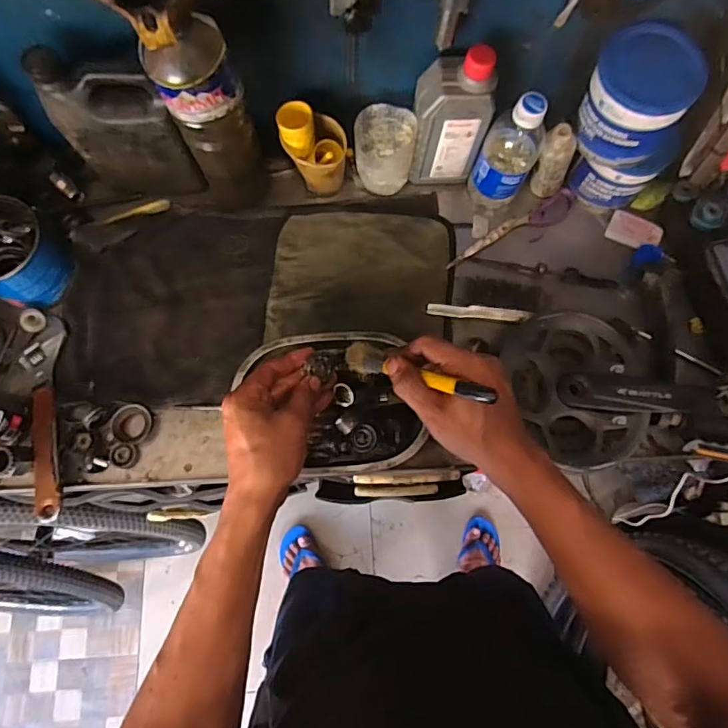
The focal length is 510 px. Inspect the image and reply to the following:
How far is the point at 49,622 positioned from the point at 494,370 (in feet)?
4.644

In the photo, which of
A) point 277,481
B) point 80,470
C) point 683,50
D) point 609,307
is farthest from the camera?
point 609,307

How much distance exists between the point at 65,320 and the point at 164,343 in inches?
4.89

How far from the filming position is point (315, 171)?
59.6cm

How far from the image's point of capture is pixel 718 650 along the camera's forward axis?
334 millimetres

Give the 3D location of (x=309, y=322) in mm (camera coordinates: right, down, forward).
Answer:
(-65, -50, 608)

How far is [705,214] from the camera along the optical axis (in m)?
0.598

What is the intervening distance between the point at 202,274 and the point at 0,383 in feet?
0.861

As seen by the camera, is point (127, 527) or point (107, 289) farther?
point (127, 527)

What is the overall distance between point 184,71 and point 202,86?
19 millimetres

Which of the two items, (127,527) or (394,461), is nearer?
(394,461)

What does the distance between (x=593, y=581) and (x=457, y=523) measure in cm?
100.5

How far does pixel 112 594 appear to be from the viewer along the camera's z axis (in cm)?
112.3

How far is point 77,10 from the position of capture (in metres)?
0.469

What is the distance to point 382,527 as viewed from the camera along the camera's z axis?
1.361 m

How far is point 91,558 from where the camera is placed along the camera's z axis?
1313 millimetres

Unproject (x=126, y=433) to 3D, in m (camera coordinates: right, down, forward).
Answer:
(-0.269, 0.079, 0.575)

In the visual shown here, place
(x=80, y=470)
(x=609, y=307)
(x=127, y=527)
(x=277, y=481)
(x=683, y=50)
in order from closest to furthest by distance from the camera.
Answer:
1. (x=277, y=481)
2. (x=683, y=50)
3. (x=80, y=470)
4. (x=609, y=307)
5. (x=127, y=527)

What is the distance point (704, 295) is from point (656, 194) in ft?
0.480

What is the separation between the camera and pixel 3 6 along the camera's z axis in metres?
0.464

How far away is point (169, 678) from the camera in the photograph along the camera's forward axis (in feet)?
1.160

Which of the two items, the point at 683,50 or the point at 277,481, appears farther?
the point at 683,50

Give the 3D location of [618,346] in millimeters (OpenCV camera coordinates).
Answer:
(288, -20, 571)
